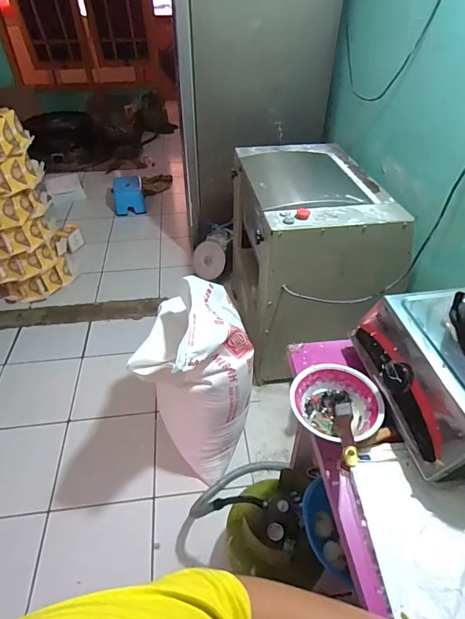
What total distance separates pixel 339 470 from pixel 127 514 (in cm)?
83.2

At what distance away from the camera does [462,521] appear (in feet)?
1.58

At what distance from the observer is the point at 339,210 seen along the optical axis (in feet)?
3.61

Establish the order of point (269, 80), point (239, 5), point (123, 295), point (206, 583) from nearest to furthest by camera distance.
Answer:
1. point (206, 583)
2. point (239, 5)
3. point (269, 80)
4. point (123, 295)

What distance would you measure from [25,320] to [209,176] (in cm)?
107.8

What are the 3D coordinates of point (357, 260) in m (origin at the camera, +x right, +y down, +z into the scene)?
(0.371, -0.145, 1.137)

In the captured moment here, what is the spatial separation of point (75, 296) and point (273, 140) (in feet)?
3.91

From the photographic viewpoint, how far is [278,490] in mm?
959

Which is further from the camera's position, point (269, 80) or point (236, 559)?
point (269, 80)

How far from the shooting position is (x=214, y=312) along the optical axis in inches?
41.81

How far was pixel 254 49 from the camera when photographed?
156.7 centimetres

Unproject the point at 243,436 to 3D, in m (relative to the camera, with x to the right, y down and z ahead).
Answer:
(0.037, 0.427, 1.290)

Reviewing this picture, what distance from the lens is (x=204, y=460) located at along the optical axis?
116.6 centimetres

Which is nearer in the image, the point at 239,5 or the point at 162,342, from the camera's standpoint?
the point at 162,342

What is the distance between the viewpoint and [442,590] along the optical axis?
429 millimetres

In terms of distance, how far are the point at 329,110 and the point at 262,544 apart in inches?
67.56

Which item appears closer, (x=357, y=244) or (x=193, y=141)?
(x=357, y=244)

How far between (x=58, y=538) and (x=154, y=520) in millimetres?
272

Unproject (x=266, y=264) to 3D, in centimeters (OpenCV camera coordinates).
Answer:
(9.9, -13.1, 110.7)

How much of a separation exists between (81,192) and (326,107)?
67.85 inches

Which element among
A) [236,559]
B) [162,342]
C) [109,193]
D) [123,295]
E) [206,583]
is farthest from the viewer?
[109,193]

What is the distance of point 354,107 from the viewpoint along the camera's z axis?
1.46 meters

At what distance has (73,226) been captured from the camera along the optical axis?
2.11 metres
